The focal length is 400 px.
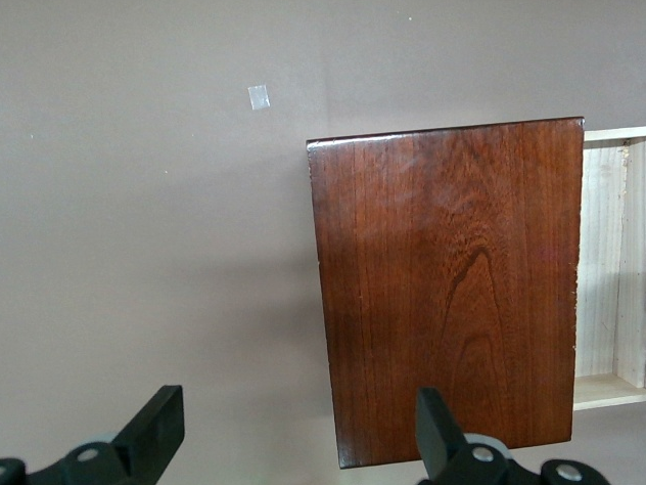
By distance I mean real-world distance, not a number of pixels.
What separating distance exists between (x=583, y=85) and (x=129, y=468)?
26.65 inches

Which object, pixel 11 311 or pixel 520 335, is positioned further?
pixel 11 311

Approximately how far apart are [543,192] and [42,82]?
623mm

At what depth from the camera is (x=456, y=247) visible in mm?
375

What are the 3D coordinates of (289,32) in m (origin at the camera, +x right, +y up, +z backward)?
(-0.044, 0.280, -0.527)

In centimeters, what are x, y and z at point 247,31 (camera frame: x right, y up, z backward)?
(-9.9, 28.0, -52.5)

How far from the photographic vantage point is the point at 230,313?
598 mm

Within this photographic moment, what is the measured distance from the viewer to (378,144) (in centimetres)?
35.5

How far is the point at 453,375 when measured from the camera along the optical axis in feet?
1.317

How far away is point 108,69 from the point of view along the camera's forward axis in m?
0.527

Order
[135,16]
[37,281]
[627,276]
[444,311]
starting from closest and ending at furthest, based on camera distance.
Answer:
[444,311], [627,276], [135,16], [37,281]

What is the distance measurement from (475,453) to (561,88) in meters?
0.607

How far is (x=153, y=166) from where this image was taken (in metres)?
0.553

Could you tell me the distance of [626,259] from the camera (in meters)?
0.473

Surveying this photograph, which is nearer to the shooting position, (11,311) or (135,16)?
(135,16)

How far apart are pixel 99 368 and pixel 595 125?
0.824m

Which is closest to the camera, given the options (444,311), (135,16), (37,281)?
(444,311)

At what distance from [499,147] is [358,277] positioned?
0.576 ft

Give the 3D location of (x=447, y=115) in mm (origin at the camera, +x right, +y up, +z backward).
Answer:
(175, 179, -555)

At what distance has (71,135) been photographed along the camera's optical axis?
1.775ft

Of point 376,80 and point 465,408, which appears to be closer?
point 465,408

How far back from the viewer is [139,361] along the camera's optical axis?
1.989 ft

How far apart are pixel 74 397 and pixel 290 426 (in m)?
0.342
